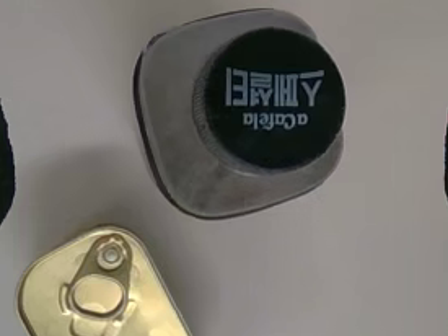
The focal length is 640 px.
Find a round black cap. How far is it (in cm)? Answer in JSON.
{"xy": [271, 90], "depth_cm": 17.0}
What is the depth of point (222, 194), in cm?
19.9
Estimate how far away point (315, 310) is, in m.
0.330
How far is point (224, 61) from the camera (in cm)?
16.8
